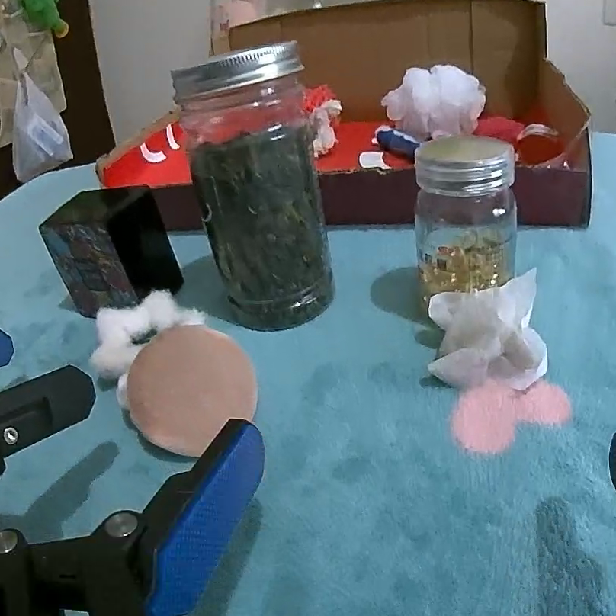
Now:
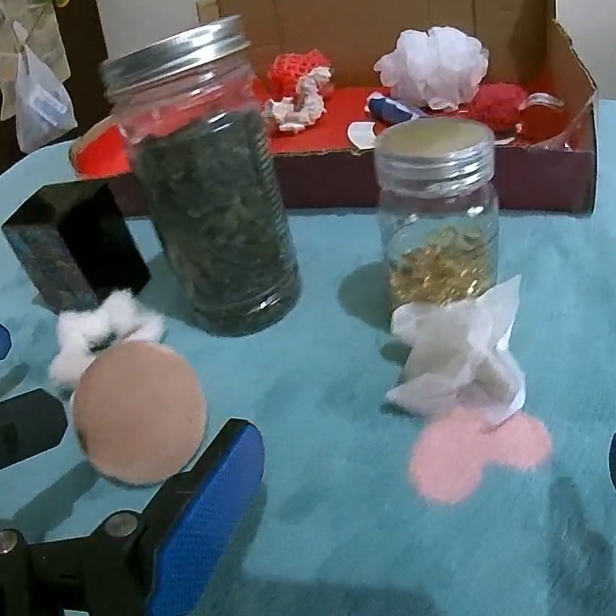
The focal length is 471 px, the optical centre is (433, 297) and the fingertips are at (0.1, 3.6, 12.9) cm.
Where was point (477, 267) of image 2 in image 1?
[497, 263]
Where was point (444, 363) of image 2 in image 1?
[477, 339]
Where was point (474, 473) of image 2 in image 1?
[508, 429]
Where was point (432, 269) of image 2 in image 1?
[459, 266]
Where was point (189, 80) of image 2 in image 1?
[251, 93]
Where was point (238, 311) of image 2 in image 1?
[280, 306]
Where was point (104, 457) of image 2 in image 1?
[158, 429]
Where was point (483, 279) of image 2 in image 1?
[503, 273]
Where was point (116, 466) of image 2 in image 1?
[170, 439]
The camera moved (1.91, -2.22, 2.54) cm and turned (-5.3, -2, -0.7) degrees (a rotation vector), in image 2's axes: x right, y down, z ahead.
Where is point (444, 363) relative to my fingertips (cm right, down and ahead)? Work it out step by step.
Same point in image 1: (477, 339)
Lens distortion: small
Without the rotation = (477, 339) rotated by (5.3, 2, 0.7) degrees = (493, 296)
Parallax in y = 296 - 363 = -67 px
Pixels from centre = 296 - 297 = -1 px
Depth = (focal length * move down - pixels from centre * move ahead) / parallax = (471 * (-2.22) - (-1) * 2.54) / (-67) = (-1045.62 - (-2.54)) / (-67) = -1043.08 / (-67) = 15.6 cm
Right of the camera = (x - centre x) * depth / focal length = (444 - 433) * 15.6 / 471 = 0.4 cm
Down from the camera = (y - centre y) * depth / focal length = (363 - 297) * 15.6 / 471 = 2.2 cm
Offset = (right, down, depth) - fingertips = (0.4, 2.2, 15.6) - (0.1, 3.6, 12.9) = (0.3, -1.4, 2.7) cm
Between the fingers? no
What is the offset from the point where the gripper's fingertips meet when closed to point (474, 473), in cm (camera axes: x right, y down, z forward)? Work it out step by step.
Same point in image 1: (508, 429)
Lens distortion: small
Without the rotation = (508, 429) rotated by (5.3, 2, 0.7) degrees = (522, 385)
Parallax in y = 385 - 473 = -88 px
Pixels from centre = 385 - 297 = 88 px
Depth = (focal length * move down - pixels from centre * move ahead) / parallax = (471 * (-2.22) - 88 * 2.54) / (-88) = (-1045.62 - 223.52) / (-88) = -1269.14 / (-88) = 14.4 cm
Right of the camera: about 1.3 cm
Down from the camera: about 5.7 cm
Offset = (right, down, depth) - fingertips = (1.3, 5.7, 14.4) - (0.1, 3.6, 12.9) = (1.2, 2.1, 1.5) cm
Between the fingers? no
